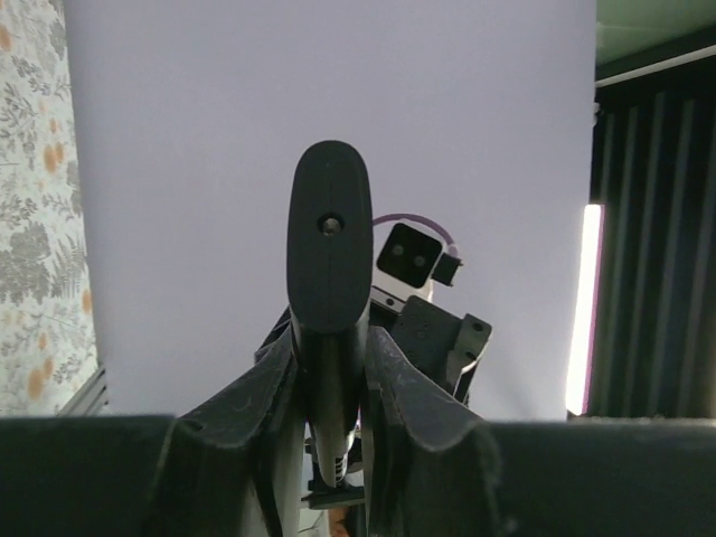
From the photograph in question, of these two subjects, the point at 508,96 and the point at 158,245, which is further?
the point at 508,96

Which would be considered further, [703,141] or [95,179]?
[703,141]

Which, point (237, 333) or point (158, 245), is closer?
point (158, 245)

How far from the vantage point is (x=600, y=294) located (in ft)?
9.085

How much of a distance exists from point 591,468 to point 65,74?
34.95 inches

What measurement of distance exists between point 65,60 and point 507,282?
86.4 cm

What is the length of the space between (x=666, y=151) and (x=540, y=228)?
68.74 inches

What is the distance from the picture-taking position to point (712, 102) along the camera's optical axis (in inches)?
82.91

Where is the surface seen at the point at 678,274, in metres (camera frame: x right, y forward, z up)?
(1.485, 2.250, -0.029)

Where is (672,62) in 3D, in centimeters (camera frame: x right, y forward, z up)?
(132.8, 205.3, 87.1)

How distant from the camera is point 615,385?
2700 mm

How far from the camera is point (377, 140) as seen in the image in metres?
0.882

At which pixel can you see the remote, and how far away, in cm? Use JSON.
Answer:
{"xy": [328, 257], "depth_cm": 8.0}

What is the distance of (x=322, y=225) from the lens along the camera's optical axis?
8.3cm

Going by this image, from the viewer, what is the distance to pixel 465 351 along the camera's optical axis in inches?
12.24

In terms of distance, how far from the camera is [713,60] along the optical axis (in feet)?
6.798

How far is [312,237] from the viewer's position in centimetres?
8.1

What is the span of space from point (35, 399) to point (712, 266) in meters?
2.504
